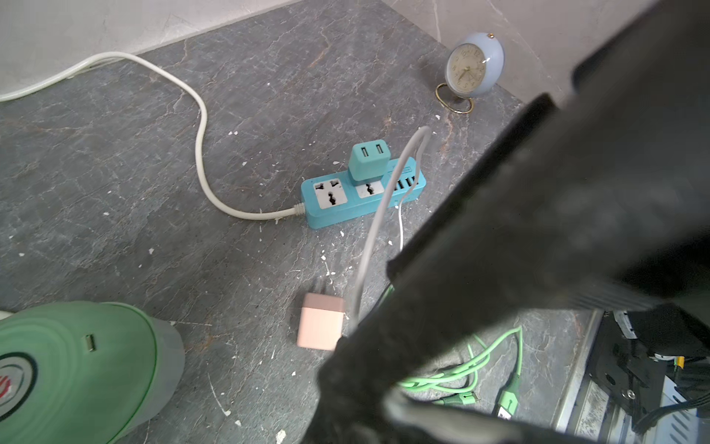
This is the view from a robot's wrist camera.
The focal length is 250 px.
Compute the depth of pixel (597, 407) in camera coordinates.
Estimated at 0.267m.
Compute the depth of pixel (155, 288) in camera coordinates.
Estimated at 0.252m.
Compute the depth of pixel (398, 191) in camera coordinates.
Estimated at 0.315m.
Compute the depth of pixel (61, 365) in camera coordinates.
Estimated at 0.133m.
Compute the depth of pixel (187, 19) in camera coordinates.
Estimated at 0.438m.
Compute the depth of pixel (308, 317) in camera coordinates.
Estimated at 0.238m.
